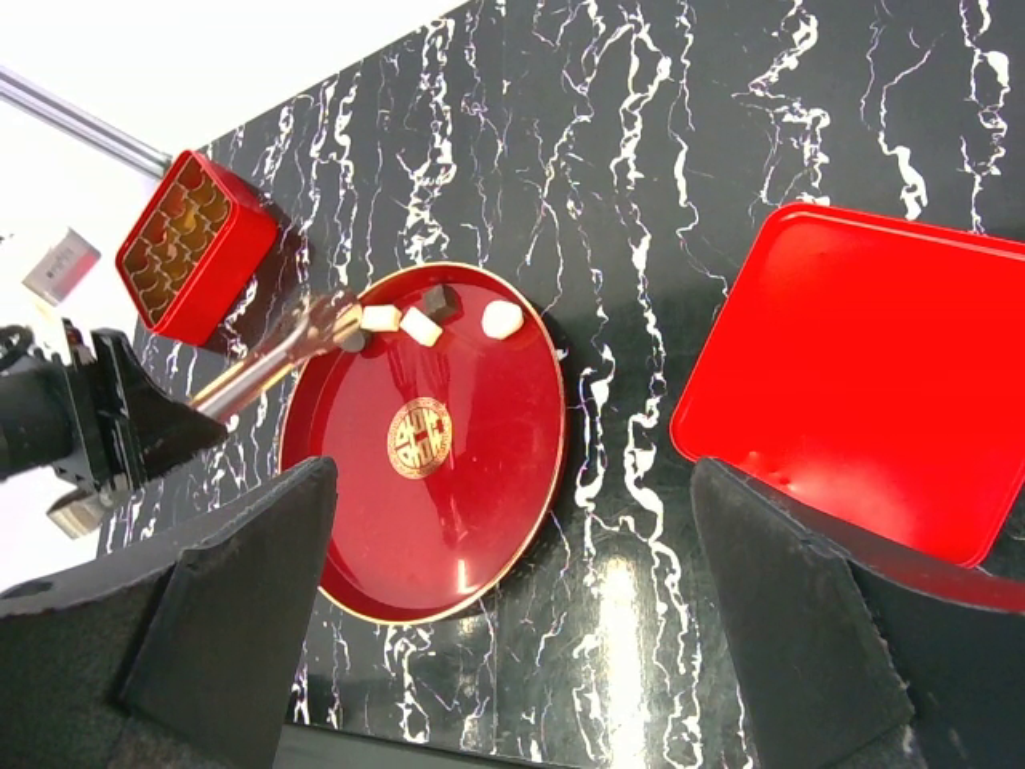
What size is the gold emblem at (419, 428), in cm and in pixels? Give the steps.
True size ≈ 7.0 cm
Endpoints: (419, 398), (419, 478)
Size in pixels = 478 − 398 = 80 px
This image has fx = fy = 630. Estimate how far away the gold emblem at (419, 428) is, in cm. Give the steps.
Distance = focal length × true size ÷ size in pixels = 630 × 7.0 ÷ 80 = 55.1 cm
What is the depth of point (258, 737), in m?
0.105
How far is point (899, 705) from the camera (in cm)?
6.9
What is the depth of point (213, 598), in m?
0.090
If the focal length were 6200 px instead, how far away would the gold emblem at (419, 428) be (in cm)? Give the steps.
Distance = focal length × true size ÷ size in pixels = 6200 × 7.0 ÷ 80 = 542.5 cm
